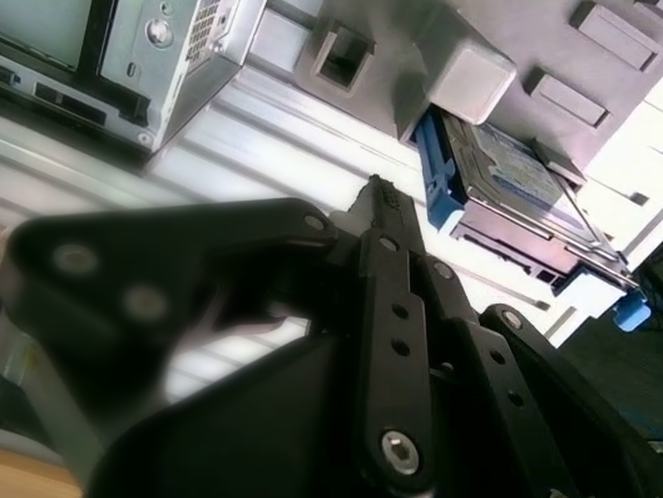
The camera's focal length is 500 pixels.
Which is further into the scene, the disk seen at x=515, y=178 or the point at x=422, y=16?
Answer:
Looks like the point at x=422, y=16.
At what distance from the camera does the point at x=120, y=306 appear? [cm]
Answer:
7.5cm from the camera.
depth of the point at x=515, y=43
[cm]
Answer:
About 30.9cm.
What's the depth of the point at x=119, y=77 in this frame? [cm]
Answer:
17.9cm or so.
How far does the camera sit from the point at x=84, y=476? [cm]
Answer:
7.1cm, roughly.
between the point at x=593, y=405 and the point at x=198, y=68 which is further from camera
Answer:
The point at x=198, y=68, by depth.
